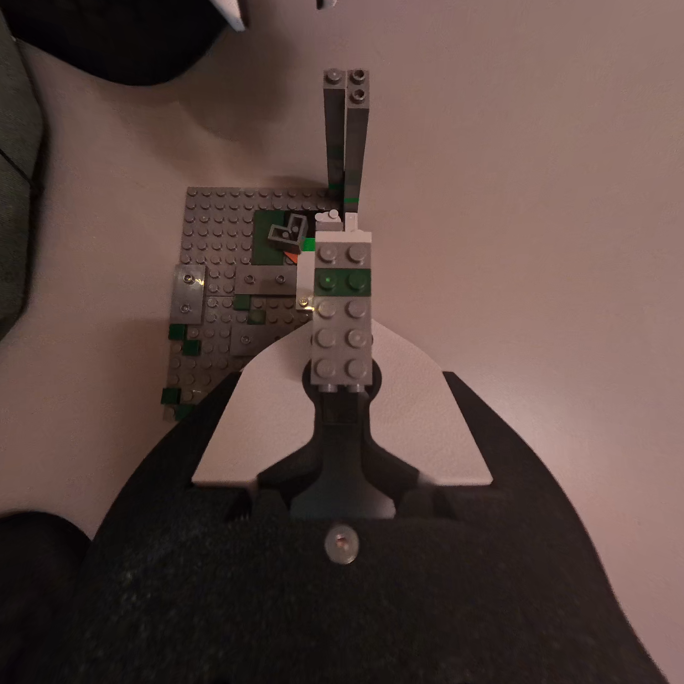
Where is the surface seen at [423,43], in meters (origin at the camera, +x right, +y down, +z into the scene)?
(0.052, -0.192, 0.185)

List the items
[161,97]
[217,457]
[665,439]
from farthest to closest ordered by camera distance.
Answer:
[161,97], [665,439], [217,457]

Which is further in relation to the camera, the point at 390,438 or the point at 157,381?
the point at 157,381

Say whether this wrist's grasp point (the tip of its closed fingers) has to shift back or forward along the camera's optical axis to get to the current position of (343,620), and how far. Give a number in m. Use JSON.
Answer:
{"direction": "back", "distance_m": 0.103}

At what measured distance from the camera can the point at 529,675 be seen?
1.46 inches

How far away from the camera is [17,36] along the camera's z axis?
183 mm

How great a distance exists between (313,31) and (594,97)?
0.182 meters

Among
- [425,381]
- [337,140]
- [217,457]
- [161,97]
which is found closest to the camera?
[217,457]

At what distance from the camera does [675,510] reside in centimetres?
13.8

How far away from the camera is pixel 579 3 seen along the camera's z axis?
19.0 cm

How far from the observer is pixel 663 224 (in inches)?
6.43

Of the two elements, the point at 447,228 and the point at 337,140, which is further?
the point at 447,228

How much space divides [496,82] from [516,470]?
0.230m

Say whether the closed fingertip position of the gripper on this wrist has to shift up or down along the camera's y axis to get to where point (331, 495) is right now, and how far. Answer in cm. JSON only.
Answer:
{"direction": "down", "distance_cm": 8.3}

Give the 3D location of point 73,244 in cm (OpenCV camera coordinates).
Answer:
(-15.2, -5.5, 16.2)

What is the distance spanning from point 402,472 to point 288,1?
28.9cm

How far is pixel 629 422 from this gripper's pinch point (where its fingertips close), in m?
0.153

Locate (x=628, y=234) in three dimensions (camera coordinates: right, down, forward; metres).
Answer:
(0.162, -0.061, 0.162)

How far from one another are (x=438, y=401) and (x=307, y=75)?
0.215 metres

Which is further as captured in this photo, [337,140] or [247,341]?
[247,341]

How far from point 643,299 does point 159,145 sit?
290 millimetres

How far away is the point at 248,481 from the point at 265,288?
0.355 ft

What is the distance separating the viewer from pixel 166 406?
14.5 cm

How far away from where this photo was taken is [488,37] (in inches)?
7.29

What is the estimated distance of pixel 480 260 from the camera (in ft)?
0.526

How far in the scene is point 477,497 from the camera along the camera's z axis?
6.0cm

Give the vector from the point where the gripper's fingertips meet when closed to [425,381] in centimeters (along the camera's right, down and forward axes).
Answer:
(2.6, 2.1, -5.3)
